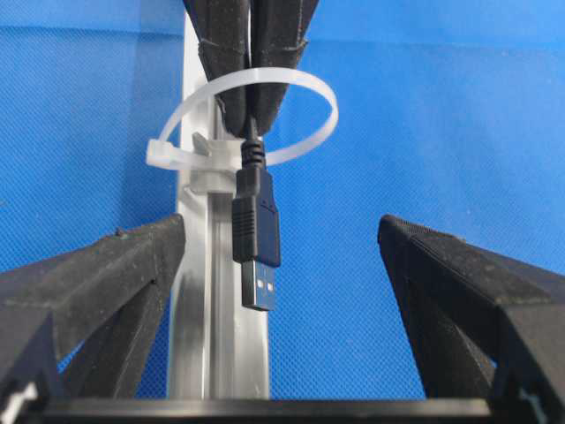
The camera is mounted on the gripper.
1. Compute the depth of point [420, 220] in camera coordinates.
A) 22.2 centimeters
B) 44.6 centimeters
A) 22.2 centimeters
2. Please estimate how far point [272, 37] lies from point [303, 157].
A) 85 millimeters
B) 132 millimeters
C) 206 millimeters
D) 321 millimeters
A) 85 millimeters
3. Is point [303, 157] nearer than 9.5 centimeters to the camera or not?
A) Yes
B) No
B) No
